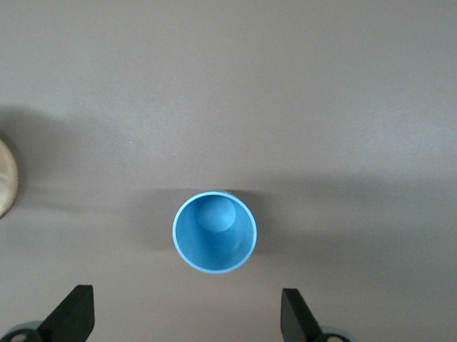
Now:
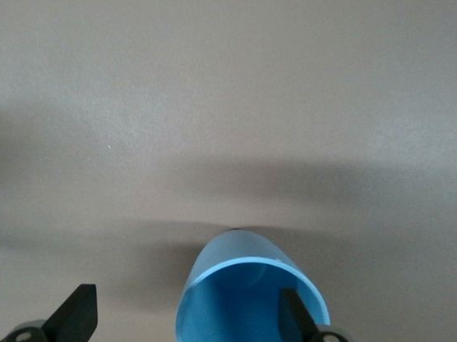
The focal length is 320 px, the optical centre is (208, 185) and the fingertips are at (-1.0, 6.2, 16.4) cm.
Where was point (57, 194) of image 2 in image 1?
[96, 175]
